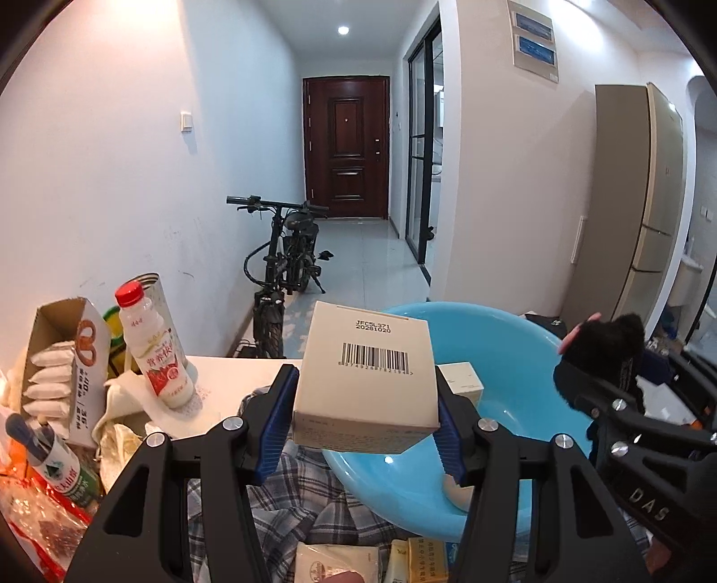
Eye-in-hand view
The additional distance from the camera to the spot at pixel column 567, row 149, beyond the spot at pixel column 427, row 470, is 0.8 metres.
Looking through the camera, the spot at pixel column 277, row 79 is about 1.9 metres away.
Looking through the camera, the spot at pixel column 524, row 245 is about 1.4 metres away.
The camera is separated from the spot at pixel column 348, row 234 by 3.3 metres.
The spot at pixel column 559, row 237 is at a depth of 1.3 metres.
